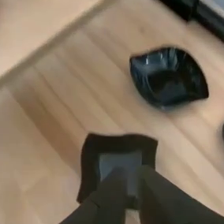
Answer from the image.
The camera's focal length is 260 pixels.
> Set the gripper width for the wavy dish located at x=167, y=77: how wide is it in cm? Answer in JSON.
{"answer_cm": 8.3}
